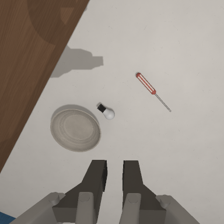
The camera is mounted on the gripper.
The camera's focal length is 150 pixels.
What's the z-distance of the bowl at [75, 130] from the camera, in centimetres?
43.7 cm
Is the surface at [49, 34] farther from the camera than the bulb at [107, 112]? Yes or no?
Yes
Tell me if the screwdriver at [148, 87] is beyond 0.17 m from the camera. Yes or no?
Yes
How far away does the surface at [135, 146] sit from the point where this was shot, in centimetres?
44.2 cm
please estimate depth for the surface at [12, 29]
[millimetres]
1127 mm
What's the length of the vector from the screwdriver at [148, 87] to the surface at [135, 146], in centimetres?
18.7 cm
